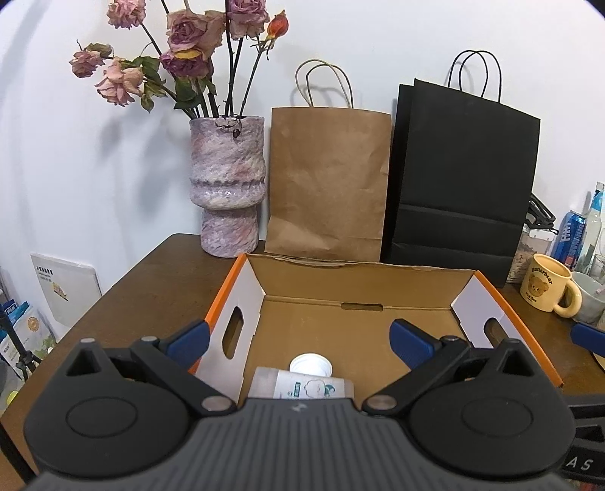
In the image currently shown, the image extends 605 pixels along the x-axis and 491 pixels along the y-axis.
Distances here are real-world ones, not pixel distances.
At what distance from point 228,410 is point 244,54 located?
0.558 metres

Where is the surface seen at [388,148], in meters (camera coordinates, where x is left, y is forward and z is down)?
(-0.147, 0.432, -0.173)

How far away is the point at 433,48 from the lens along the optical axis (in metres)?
0.379

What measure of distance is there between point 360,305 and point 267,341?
142 mm

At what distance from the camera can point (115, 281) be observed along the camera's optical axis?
698 mm

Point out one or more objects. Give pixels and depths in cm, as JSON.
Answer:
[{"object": "white-capped bottle", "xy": [311, 378], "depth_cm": 21.5}, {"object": "shallow corrugated cardboard box", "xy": [359, 321], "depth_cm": 35.2}, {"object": "brown wooden table", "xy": [151, 280], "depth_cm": 40.5}]

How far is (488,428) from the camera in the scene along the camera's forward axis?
42 mm

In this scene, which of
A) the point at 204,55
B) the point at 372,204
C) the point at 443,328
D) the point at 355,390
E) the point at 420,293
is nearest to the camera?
the point at 355,390

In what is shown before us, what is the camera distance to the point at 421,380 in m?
0.068

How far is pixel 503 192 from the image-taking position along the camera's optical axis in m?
0.374

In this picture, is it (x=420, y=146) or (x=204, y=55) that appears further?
(x=420, y=146)

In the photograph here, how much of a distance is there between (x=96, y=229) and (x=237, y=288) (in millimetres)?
601

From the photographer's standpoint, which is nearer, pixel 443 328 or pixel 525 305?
pixel 443 328

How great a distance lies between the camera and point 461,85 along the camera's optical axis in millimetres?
403

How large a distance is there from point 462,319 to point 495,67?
1.615 feet

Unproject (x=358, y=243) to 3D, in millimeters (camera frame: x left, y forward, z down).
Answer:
(-99, 476, -15)

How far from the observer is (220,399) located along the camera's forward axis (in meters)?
0.061

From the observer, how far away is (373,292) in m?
0.370
